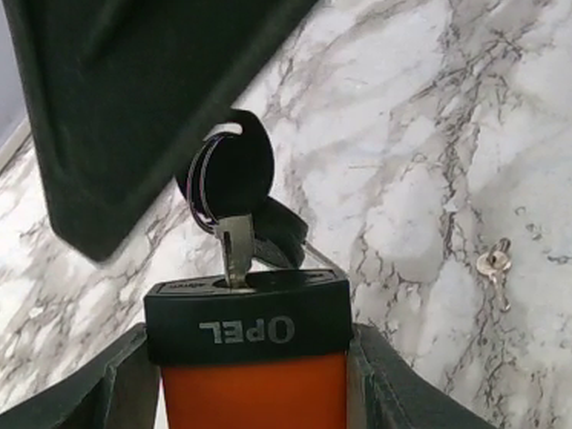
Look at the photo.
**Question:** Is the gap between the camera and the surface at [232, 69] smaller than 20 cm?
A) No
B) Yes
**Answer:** B

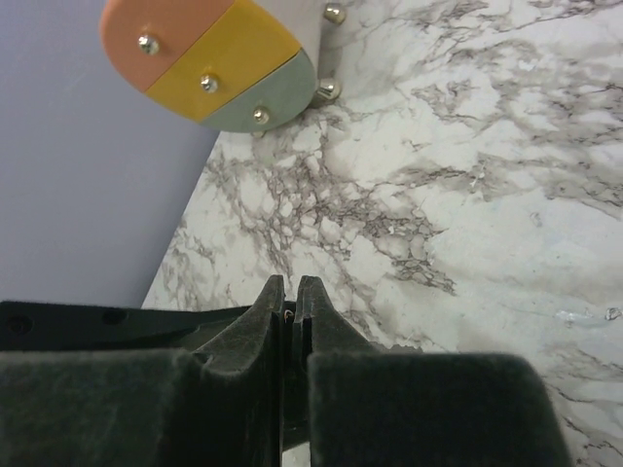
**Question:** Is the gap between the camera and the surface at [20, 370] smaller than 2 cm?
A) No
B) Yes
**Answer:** A

